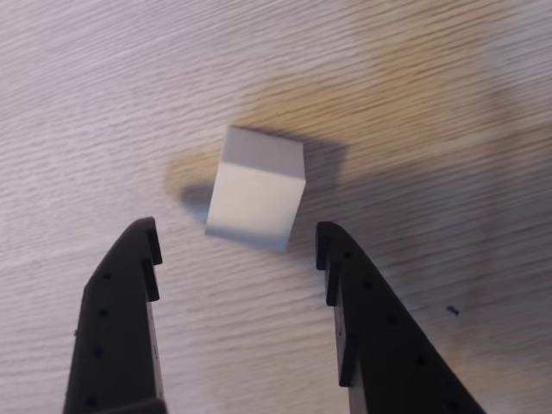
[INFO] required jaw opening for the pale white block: 1.0 in
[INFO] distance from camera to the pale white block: 4.4 in
